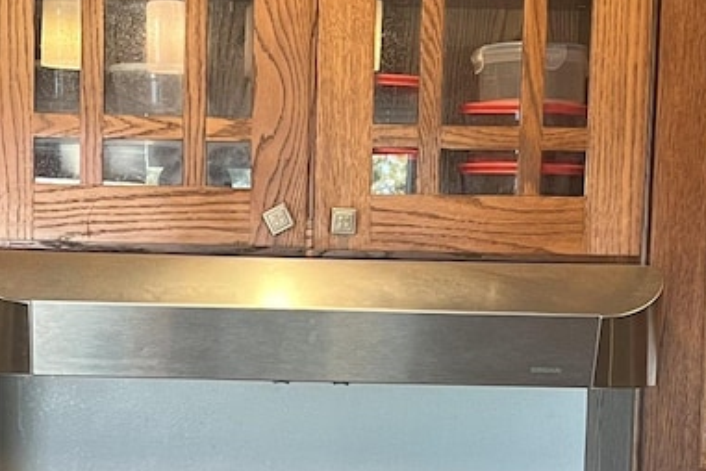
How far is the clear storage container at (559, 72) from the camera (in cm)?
168.3
